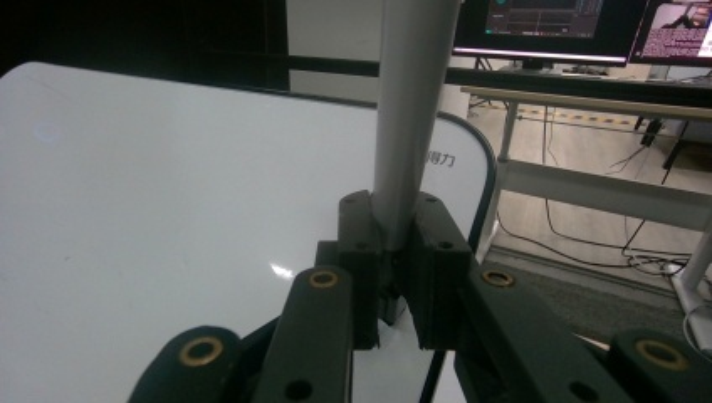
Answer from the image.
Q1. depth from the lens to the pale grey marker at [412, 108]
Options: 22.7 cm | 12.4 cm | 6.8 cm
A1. 6.8 cm

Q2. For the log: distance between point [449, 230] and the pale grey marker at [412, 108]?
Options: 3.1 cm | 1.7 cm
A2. 3.1 cm

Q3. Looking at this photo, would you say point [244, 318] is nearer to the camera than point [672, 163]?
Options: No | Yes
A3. Yes

